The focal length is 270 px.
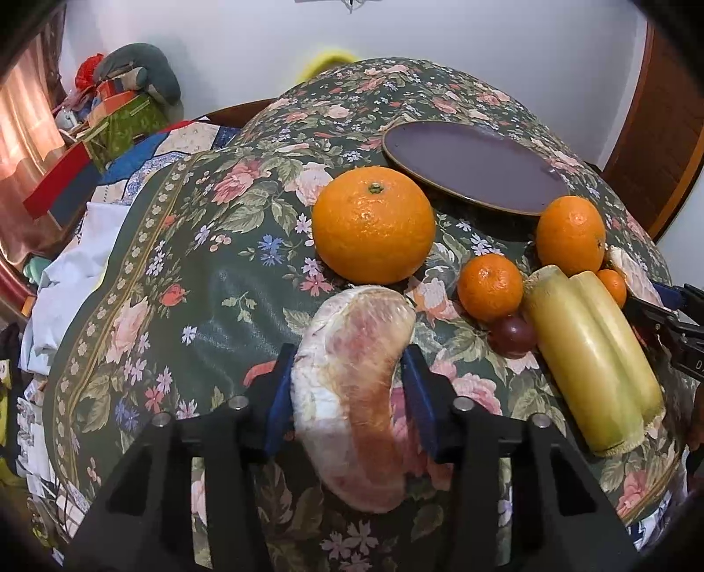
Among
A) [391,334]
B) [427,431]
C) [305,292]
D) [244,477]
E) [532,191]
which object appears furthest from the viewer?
[532,191]

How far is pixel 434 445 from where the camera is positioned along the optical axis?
2.53 inches

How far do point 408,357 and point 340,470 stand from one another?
0.172 ft

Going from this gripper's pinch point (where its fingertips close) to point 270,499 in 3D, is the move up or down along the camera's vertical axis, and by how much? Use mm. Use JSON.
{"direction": "down", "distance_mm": 51}

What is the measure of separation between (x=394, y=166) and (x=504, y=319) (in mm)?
150

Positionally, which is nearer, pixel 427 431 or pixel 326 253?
pixel 427 431

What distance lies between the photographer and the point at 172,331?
12.1 cm

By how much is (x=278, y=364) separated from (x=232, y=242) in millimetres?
89

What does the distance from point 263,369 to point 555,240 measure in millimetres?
181

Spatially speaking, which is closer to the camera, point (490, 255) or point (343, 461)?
point (343, 461)

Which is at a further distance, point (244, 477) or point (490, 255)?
point (490, 255)

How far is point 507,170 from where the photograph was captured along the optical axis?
0.228 m

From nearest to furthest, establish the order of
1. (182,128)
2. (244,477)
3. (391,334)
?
(244,477)
(391,334)
(182,128)

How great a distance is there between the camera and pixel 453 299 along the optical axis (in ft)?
0.475

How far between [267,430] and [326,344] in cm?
4.1

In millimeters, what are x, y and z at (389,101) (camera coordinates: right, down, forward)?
(59, -296, 365)

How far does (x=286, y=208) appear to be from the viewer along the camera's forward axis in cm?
17.7

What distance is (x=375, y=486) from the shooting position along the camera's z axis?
76 mm

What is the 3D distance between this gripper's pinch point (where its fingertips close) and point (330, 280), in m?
0.043

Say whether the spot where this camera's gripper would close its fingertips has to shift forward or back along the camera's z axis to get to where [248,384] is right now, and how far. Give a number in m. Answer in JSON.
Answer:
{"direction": "back", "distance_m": 0.025}

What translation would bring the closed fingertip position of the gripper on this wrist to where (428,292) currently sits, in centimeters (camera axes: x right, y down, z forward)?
(4.3, -3.0, 1.7)

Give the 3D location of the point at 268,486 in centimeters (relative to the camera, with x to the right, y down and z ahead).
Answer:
(-3.4, 8.1, 8.1)

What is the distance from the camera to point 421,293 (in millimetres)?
147

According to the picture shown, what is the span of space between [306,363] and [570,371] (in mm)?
123

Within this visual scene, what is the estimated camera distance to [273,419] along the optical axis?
74 millimetres

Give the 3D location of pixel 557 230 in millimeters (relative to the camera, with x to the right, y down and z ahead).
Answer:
(129, -34, 133)

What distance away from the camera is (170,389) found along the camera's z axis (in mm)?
104
